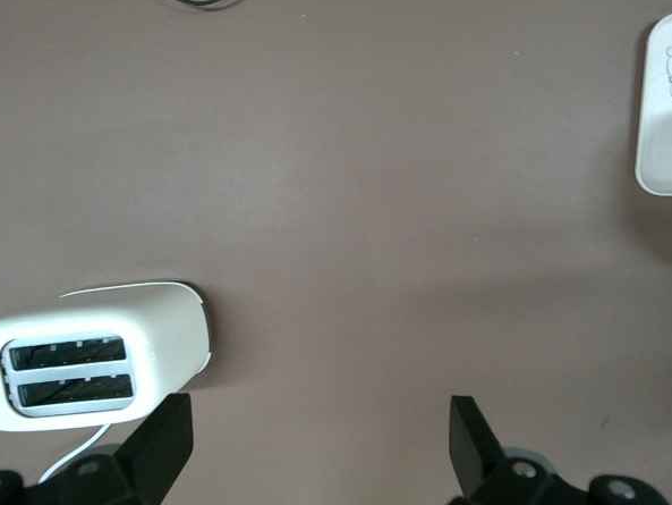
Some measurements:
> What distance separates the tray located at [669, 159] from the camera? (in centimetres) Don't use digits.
Fifty-four centimetres.
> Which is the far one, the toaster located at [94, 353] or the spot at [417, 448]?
The spot at [417, 448].
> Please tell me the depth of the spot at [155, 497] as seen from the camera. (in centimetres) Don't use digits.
Twelve centimetres.
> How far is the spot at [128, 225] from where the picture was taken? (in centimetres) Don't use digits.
Sixty-one centimetres.
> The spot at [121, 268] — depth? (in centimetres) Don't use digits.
Sixty-one centimetres.
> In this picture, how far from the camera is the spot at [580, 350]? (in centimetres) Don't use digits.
Fifty-eight centimetres.
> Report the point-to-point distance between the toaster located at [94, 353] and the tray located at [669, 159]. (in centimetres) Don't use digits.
Seventy-five centimetres.
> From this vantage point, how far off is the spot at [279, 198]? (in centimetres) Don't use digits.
Fifty-nine centimetres.
